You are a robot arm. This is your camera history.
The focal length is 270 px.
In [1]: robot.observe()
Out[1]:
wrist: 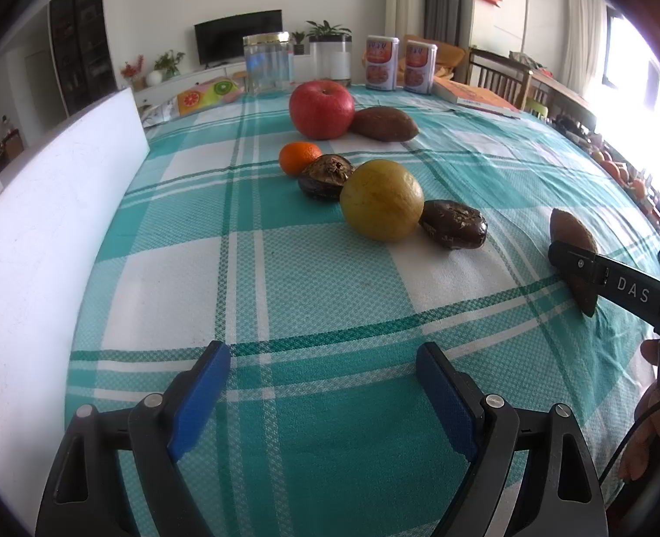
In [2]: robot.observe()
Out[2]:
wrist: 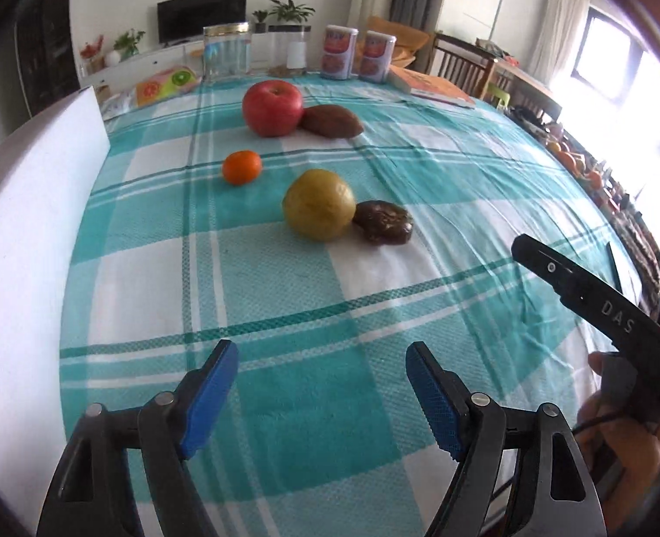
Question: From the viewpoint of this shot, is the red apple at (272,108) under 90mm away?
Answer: no

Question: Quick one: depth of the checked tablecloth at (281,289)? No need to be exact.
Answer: Roughly 164mm.

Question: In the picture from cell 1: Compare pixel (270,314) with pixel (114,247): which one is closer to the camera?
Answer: Pixel (270,314), by the look of it.

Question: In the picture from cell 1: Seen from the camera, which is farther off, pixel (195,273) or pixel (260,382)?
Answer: Pixel (195,273).

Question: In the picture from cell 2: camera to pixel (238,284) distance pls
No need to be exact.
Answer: Close to 162mm.

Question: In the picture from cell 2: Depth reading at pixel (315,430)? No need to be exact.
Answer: Roughly 119mm.

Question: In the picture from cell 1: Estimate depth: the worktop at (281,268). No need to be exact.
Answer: Roughly 147mm.

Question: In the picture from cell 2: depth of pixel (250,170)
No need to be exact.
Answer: Around 204mm.

